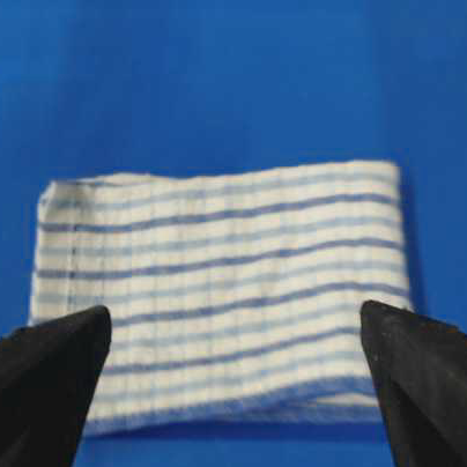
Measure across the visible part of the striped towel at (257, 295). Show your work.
Real size ≈ 17.4 cm
Edges: (32, 308), (407, 288)
Apparent size = √((407 − 32)² + (308 − 288)²) = 376 px
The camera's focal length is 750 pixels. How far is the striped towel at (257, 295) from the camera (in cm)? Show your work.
Distance from the camera = focal length × real size / apparent size = 750 × 17.4 / 376 = 34.7 cm
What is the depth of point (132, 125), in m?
0.427
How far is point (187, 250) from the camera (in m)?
0.368
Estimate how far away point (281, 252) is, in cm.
36.3
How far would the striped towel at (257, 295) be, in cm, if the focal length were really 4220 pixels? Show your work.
Distance from the camera = focal length × real size / apparent size = 4220 × 17.4 / 376 = 195.3 cm
